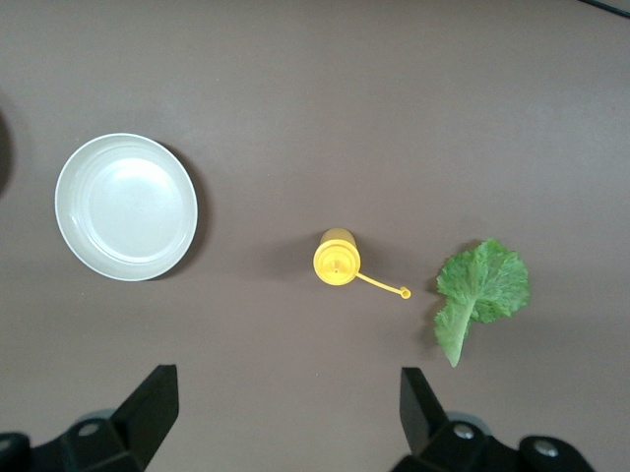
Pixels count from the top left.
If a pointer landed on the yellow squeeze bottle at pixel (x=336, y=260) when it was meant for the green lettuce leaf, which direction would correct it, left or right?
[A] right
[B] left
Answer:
A
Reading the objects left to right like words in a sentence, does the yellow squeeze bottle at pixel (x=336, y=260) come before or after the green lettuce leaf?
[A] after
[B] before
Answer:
B
